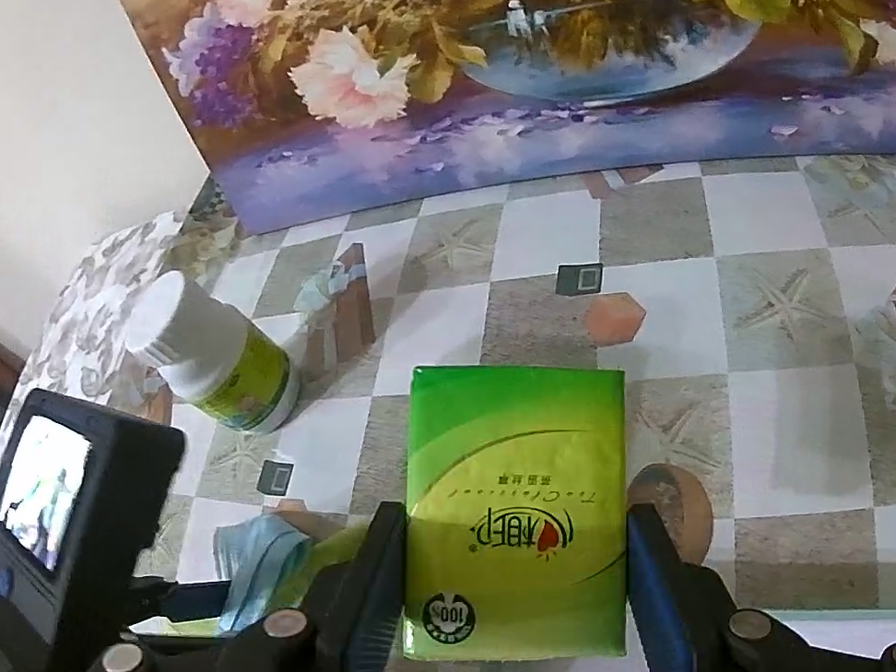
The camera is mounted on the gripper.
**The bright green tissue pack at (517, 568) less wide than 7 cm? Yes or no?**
Yes

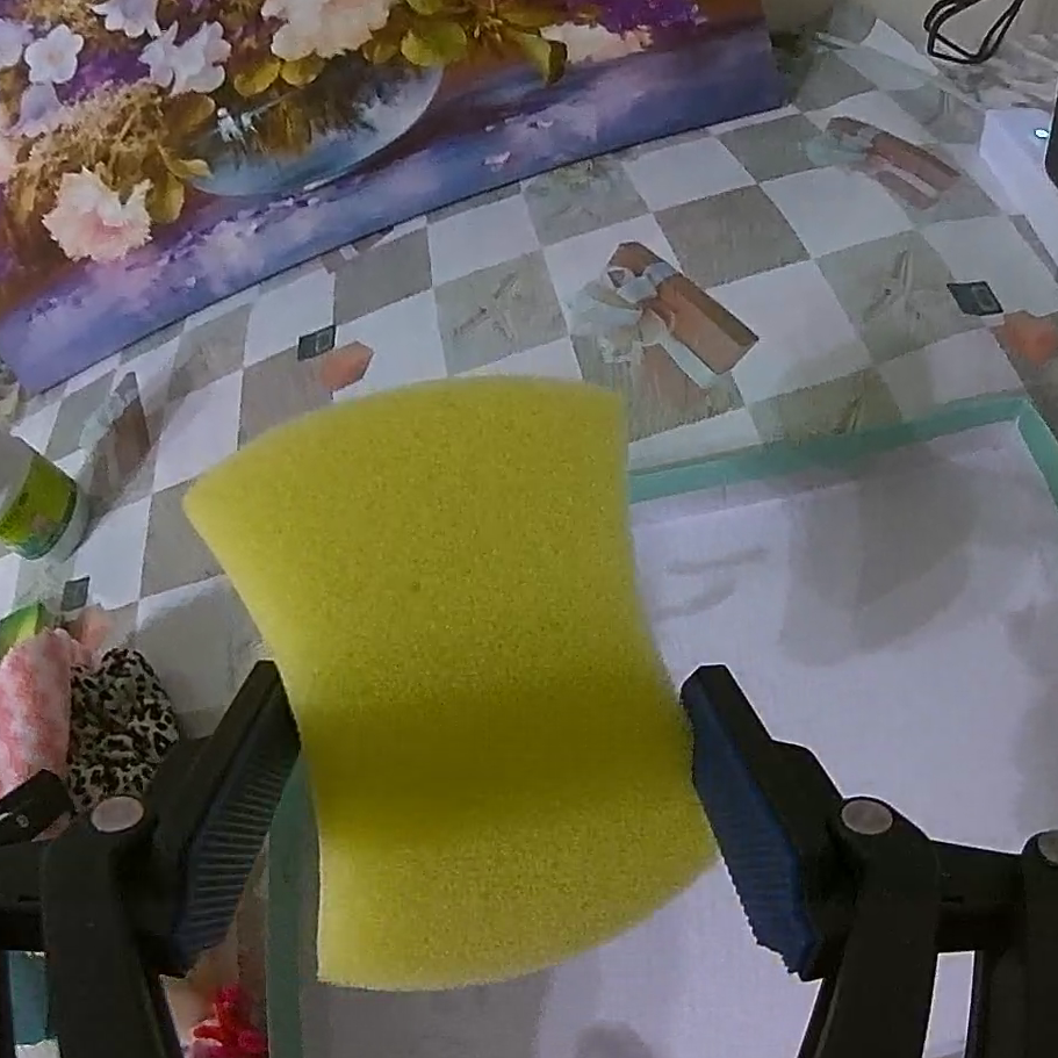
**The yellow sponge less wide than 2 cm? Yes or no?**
No

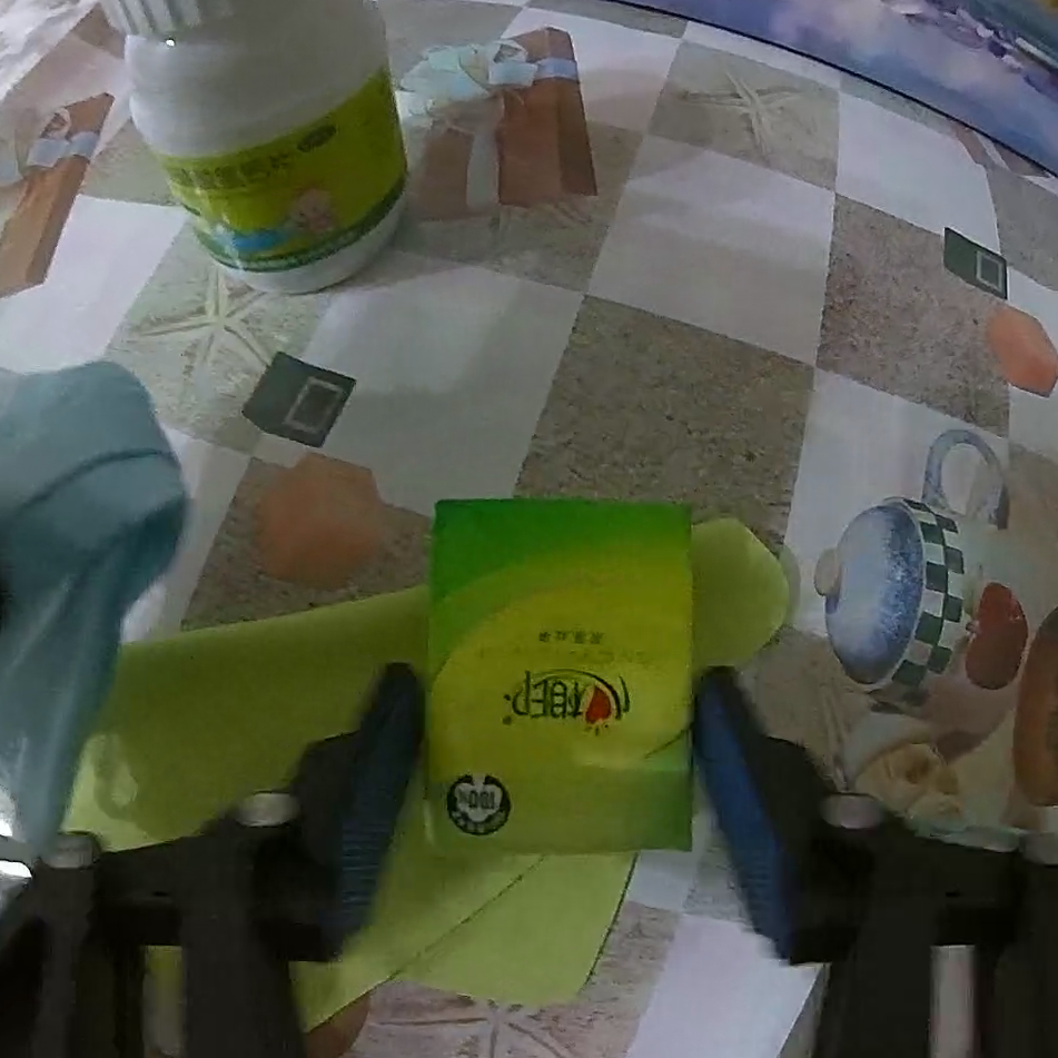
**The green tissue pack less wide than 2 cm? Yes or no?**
No

